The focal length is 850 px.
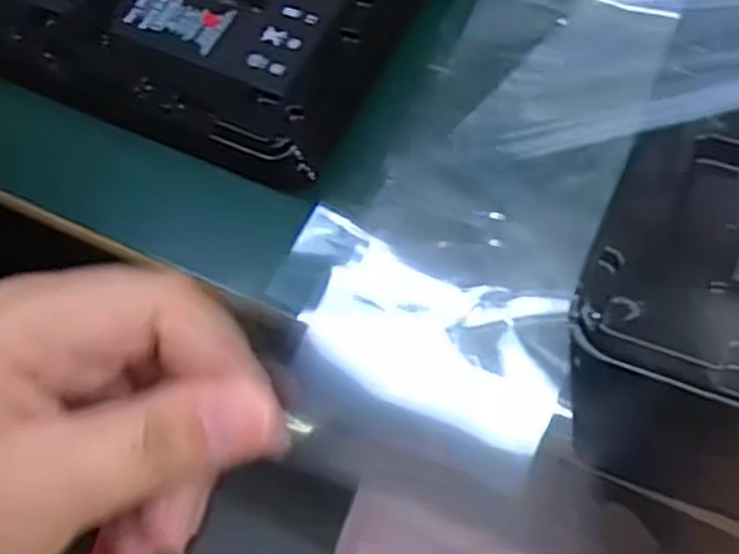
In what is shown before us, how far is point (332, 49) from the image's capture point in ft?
1.283

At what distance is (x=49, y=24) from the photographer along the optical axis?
1.424 ft

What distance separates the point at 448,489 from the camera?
0.580 metres

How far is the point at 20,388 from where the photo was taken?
0.199 m

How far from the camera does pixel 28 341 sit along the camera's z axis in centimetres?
19.7

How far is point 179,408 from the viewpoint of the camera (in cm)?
19.7

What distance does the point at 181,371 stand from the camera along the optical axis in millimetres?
202

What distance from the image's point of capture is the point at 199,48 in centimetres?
40.7

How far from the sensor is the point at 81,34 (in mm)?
426

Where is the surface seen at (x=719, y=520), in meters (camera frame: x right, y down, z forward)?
(0.133, 0.093, 0.313)
